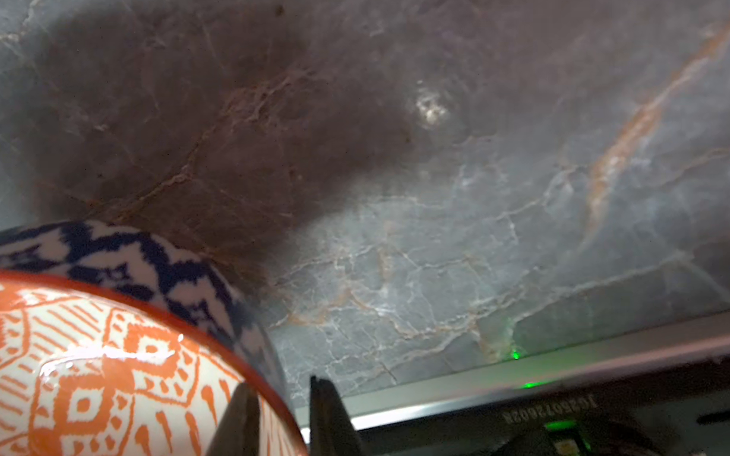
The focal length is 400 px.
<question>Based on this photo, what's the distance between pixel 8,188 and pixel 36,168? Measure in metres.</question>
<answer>0.013m</answer>
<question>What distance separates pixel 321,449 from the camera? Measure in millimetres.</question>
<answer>78mm</answer>
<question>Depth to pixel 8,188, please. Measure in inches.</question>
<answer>4.2in</answer>
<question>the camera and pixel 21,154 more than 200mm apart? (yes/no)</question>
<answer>no</answer>
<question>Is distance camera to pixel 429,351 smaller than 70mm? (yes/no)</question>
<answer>no</answer>
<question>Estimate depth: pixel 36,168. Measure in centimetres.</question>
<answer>10.5cm</answer>
